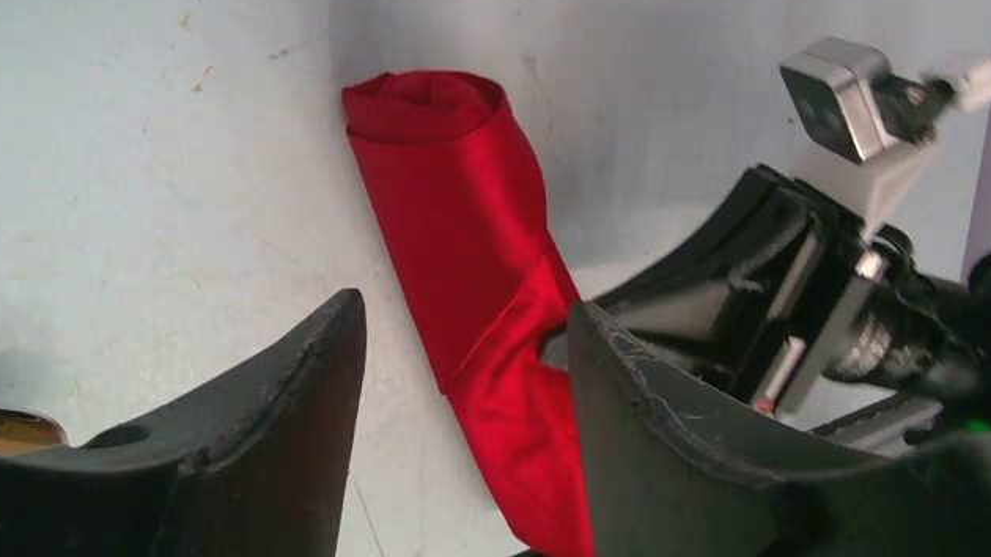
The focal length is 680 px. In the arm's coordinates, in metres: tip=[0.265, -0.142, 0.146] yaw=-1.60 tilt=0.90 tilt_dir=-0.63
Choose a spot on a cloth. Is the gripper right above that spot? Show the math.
Cloth: at (450, 170)
Going straight down, the gripper lands at: (255, 226)
Error right in the picture ≈ 0.056 m
Error up in the picture ≈ 0.023 m
Picture right, in the arm's axes = (cos(yaw), sin(yaw)) = (cos(-1.60), sin(-1.60)) = (-0.029, -1.000)
Picture up, in the arm's axes = (-sin(yaw), cos(yaw)) = (1.000, -0.029)
Move = error right × picture right + error up × picture up = 0.056 × (-0.029, -1.000) + 0.023 × (1.000, -0.029) = (0.021, -0.057) m
New position = tip + move = (0.265, -0.142) + (0.021, -0.057) = (0.286, -0.199) m
Length of the move = √(0.021² + (-0.057)²) = 0.061 m
Lined up (within 0.02 m)? 0.061 ≥ 0.02, so no
